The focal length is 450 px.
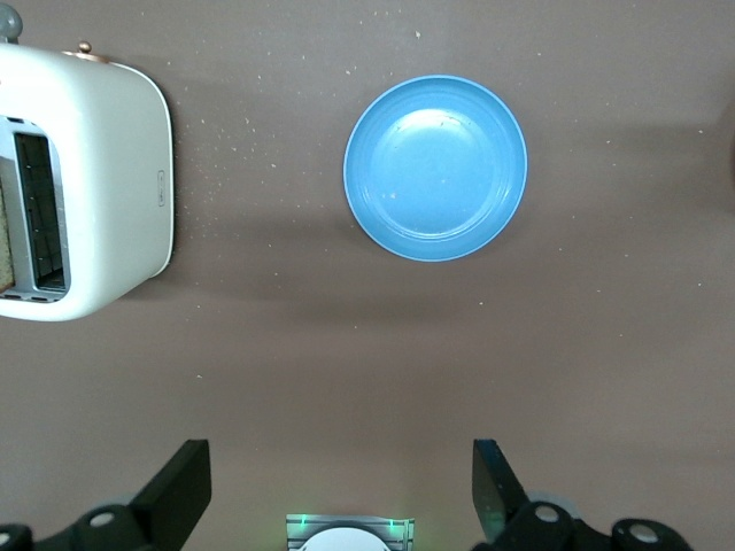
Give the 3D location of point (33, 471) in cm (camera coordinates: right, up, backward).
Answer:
(-49.1, -27.8, -64.2)

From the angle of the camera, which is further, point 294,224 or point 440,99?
point 294,224

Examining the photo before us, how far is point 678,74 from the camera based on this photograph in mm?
474

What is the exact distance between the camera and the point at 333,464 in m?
0.64

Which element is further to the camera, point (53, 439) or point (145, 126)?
point (53, 439)

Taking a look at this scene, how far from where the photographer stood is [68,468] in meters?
0.64

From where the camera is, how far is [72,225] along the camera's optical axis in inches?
14.03

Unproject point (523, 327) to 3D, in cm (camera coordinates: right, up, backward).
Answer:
(19.5, -6.1, -57.1)

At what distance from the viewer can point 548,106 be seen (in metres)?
0.48

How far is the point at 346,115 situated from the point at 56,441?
0.60 metres

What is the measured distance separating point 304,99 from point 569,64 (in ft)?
0.93

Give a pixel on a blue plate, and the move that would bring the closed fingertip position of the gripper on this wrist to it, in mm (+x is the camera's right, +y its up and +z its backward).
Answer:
[435,168], offset (82, 188, -333)

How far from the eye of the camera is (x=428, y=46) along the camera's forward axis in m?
0.46

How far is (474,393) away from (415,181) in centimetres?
29.7

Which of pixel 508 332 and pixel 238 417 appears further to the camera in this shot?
pixel 238 417

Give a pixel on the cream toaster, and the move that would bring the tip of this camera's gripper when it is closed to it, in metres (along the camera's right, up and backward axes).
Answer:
[103,184], offset (-0.210, 0.141, -0.199)

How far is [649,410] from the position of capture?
61.5cm

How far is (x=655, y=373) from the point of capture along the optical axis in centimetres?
59.6

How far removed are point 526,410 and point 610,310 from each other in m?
0.17
